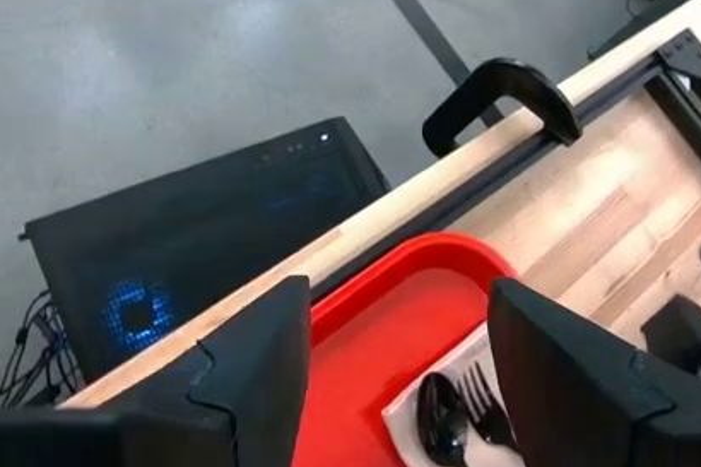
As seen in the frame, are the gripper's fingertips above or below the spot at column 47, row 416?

Above

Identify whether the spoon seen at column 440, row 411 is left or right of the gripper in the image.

Right

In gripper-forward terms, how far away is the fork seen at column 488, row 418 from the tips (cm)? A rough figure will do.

21 centimetres

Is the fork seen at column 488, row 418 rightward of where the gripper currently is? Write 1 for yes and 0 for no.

1

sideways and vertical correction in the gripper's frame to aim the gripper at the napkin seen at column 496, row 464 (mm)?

Right 83 millimetres / down 232 millimetres

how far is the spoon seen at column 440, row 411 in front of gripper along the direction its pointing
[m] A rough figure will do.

0.19 metres

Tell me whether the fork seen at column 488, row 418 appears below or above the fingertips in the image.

Below

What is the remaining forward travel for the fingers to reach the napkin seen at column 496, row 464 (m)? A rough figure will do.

0.20 metres

